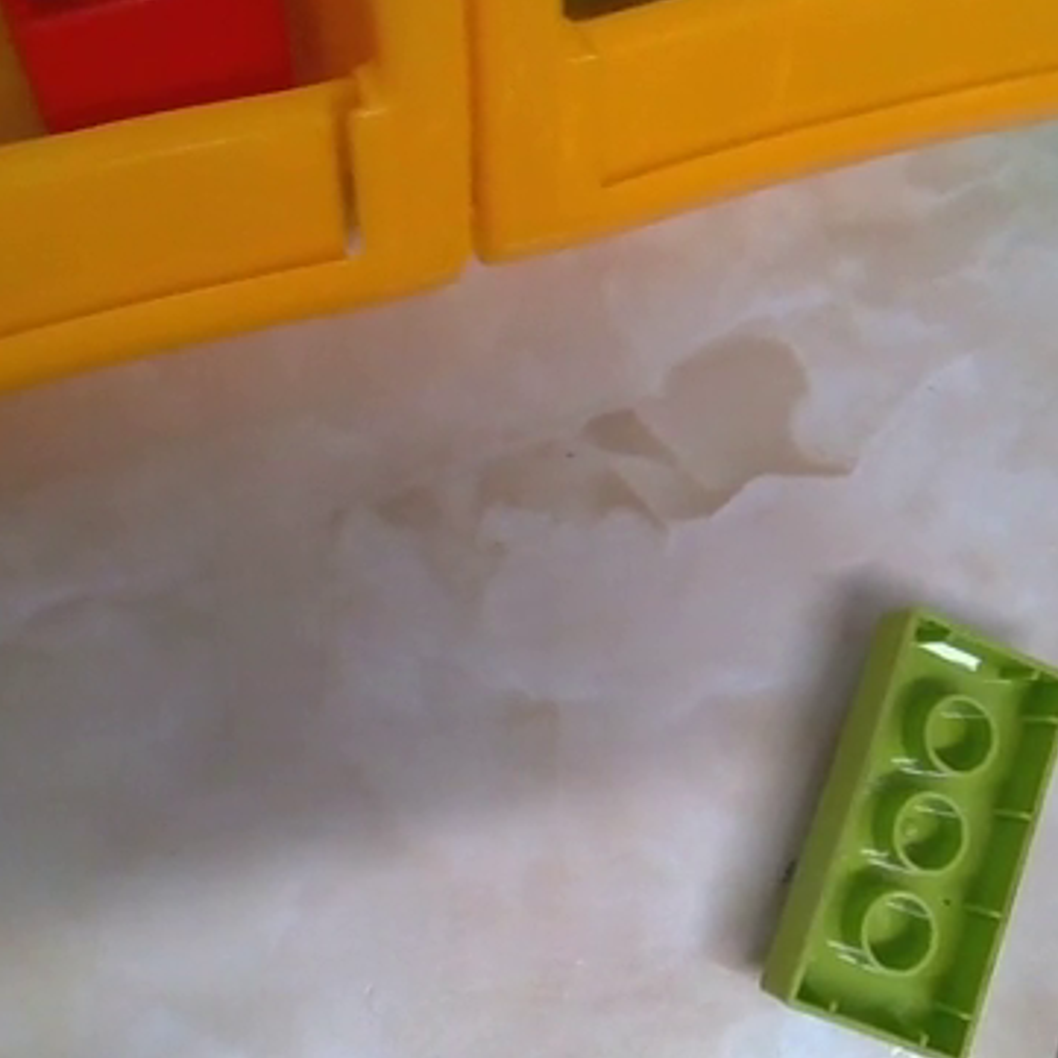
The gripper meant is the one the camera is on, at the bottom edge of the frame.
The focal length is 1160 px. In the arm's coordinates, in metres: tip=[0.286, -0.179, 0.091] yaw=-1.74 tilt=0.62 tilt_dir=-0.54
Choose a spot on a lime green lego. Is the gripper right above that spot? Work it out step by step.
Lime green lego: at (901, 892)
Where the gripper would land: (350, 904)
Offset right in the image: about 0.082 m
Offset up in the image: about 0.002 m
Image right, in the arm's axes = (cos(yaw), sin(yaw)) = (cos(-1.74), sin(-1.74)) = (-0.168, -0.986)
Image up, in the arm's axes = (-sin(yaw), cos(yaw)) = (0.986, -0.168)
Move = offset right * image right + offset up * image up = 0.082 * (-0.168, -0.986) + 0.002 * (0.986, -0.168) = (-0.012, -0.081) m
Target = tip + move = (0.286, -0.179) + (-0.012, -0.081) = (0.274, -0.260) m
Length of the move = sqrt((-0.012)^2 + (-0.081)^2) = 0.082 m
Lined up (within 0.02 m)? 0.082 >= 0.02, so no
